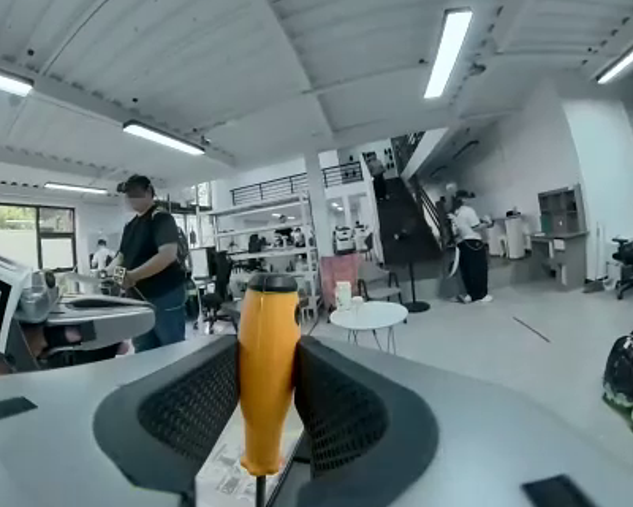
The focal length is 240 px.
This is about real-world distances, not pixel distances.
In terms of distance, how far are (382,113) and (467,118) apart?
1.433 meters

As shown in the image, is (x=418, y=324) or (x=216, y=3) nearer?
(x=216, y=3)

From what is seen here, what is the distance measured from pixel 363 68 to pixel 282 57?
2.986ft

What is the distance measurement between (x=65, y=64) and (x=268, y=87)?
6.724 ft

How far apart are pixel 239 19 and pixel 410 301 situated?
3918mm

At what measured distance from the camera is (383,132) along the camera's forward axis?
3.683 metres

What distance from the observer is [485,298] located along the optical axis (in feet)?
10.452

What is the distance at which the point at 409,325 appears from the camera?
2843 millimetres

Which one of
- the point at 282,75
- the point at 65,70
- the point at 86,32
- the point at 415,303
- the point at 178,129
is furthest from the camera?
the point at 415,303

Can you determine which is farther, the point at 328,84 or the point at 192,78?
the point at 328,84

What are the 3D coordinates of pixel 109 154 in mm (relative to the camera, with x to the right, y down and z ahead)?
(-3250, -1534, 2739)

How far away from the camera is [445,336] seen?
95.12 inches

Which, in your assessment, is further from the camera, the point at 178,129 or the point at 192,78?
the point at 178,129

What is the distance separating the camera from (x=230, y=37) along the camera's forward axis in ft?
4.611

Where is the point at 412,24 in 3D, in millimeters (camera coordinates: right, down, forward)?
(952, -1934, 1552)

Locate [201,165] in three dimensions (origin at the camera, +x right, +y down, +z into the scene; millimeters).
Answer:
(-2243, -1734, 4182)

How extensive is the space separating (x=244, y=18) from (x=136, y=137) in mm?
2387

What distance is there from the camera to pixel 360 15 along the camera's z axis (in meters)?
1.415

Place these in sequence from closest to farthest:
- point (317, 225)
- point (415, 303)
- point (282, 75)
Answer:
point (282, 75) → point (415, 303) → point (317, 225)

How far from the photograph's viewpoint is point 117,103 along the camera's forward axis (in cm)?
172.1

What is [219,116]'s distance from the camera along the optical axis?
8.554ft

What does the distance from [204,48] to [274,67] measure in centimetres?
72.0

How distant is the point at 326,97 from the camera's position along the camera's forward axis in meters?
2.663
